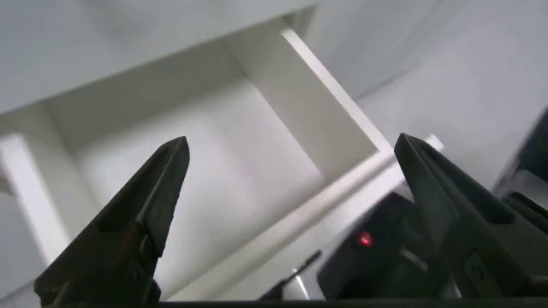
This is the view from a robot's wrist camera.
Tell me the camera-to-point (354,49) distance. approximately 57.7 cm
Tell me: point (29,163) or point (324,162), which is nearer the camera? point (29,163)
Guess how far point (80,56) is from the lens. approximately 21.2 cm
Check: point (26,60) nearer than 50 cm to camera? yep
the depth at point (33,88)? approximately 20.9 cm
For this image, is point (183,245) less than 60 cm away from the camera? yep
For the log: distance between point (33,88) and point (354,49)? approximately 53.7 cm
